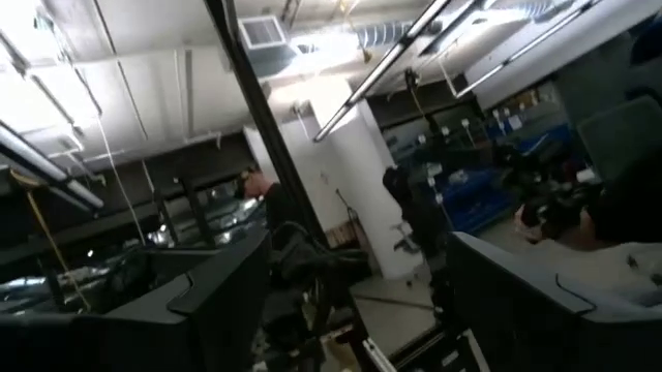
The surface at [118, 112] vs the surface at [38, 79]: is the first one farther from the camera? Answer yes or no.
yes
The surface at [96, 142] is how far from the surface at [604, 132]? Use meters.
5.03m
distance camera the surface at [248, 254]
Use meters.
0.08m
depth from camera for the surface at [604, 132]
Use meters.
2.59m
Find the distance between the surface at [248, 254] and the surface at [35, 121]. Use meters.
4.12m
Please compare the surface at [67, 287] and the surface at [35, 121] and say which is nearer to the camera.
the surface at [35, 121]
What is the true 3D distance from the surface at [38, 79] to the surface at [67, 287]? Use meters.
2.49m
